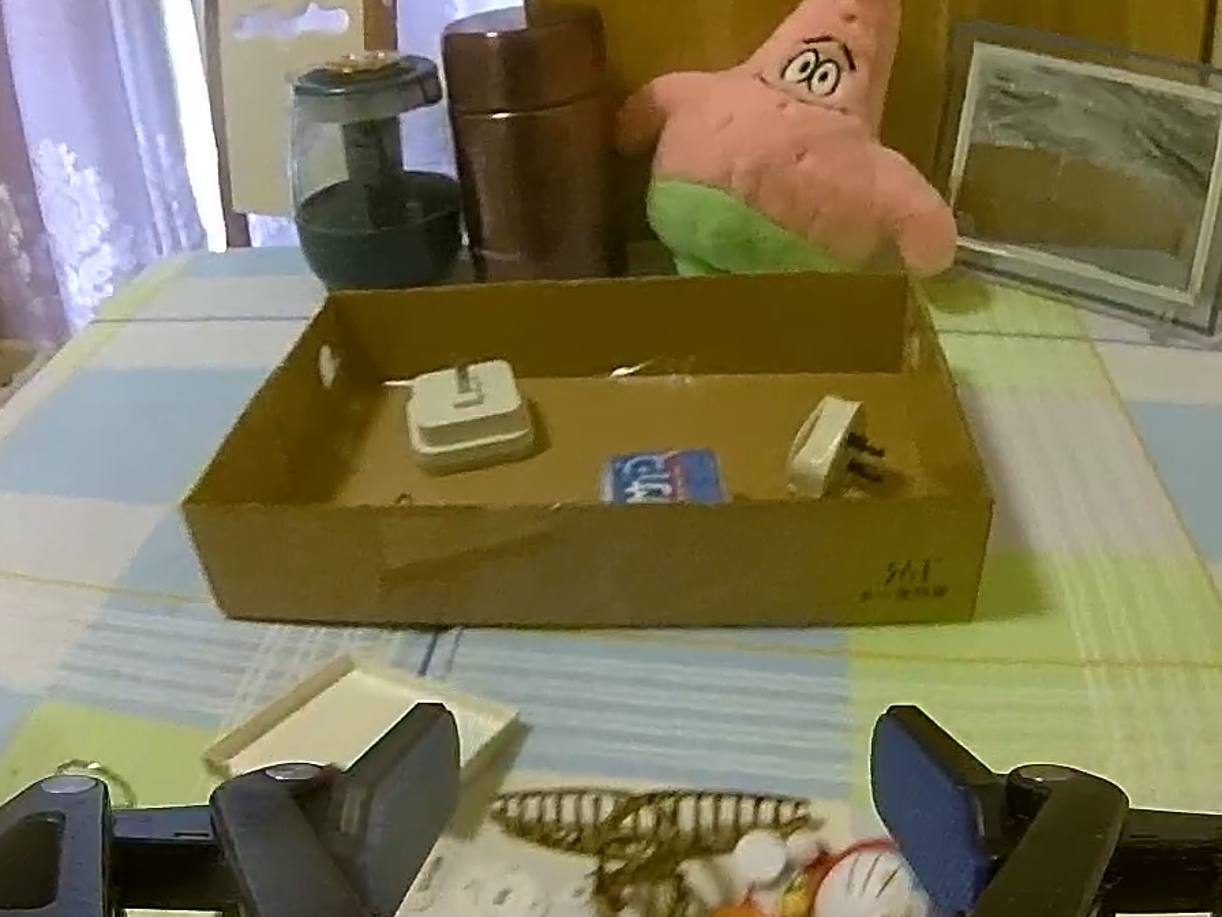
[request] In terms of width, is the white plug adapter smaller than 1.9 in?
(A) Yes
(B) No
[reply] B
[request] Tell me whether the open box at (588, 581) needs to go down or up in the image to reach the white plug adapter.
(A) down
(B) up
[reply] B
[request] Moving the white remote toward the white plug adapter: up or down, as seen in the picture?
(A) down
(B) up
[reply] B
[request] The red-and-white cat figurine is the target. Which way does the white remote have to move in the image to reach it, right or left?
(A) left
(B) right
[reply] B
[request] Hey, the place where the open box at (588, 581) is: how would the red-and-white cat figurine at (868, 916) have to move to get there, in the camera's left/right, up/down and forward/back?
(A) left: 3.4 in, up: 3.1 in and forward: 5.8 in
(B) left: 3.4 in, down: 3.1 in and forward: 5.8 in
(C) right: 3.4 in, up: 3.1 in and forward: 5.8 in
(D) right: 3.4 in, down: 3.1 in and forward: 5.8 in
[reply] A
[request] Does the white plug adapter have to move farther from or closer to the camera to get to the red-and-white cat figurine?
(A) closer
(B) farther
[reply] A
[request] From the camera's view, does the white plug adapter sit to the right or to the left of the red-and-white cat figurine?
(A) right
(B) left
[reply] B
